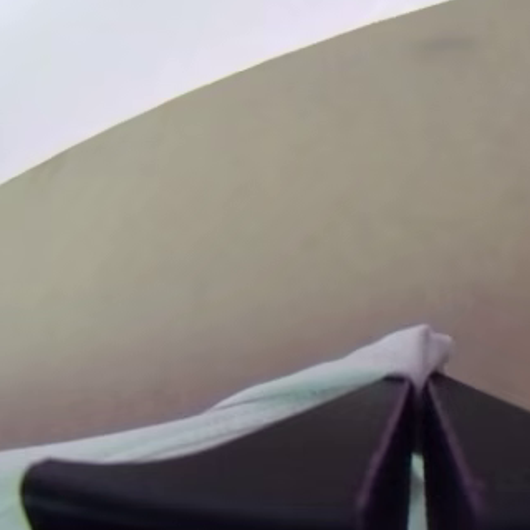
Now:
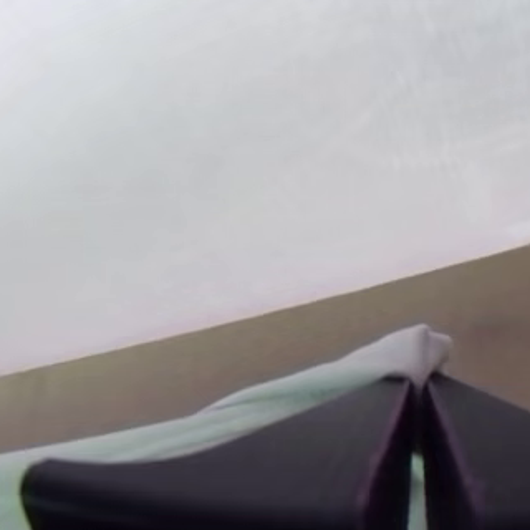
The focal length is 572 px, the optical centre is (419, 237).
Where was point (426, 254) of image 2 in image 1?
[396, 7]
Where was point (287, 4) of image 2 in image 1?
out of view
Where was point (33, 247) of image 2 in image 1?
[71, 34]
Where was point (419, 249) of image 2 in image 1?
[391, 5]
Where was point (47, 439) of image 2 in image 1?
[67, 197]
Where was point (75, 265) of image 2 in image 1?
[105, 47]
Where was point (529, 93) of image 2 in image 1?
out of view
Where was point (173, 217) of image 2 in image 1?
out of view
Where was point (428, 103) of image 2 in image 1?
out of view
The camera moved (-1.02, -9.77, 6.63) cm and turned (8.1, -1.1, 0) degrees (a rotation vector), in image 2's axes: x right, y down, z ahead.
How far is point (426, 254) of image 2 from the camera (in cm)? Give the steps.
Same point in image 1: (396, 7)
Lens distortion: too large to triangulate
Depth ≈ 26.6 cm
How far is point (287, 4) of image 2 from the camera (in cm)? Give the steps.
Same point in image 1: out of view, so can't triangulate
Depth ≈ 20.1 cm
